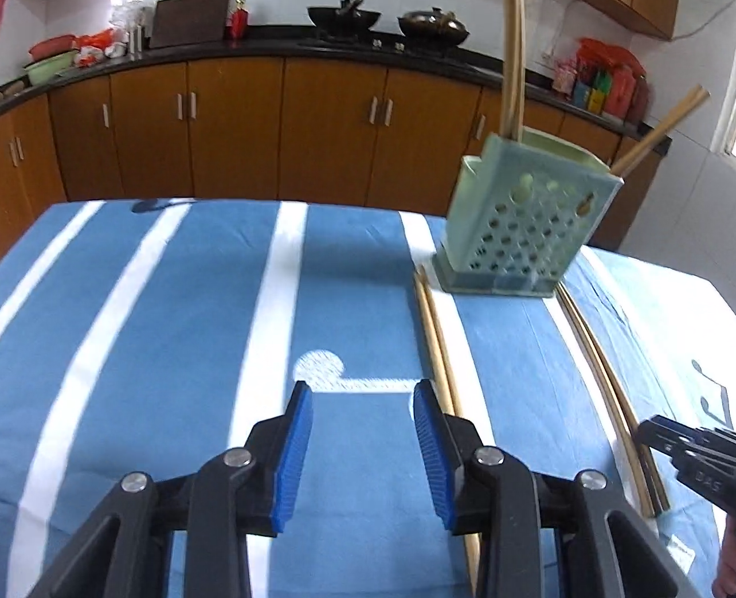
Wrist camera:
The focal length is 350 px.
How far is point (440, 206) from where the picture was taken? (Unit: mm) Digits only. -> 1551
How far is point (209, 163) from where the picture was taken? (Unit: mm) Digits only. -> 1302
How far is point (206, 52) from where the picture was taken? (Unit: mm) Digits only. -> 982
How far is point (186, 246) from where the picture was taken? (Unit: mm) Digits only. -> 299
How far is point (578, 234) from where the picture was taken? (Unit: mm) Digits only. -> 276
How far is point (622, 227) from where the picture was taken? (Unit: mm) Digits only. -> 1638
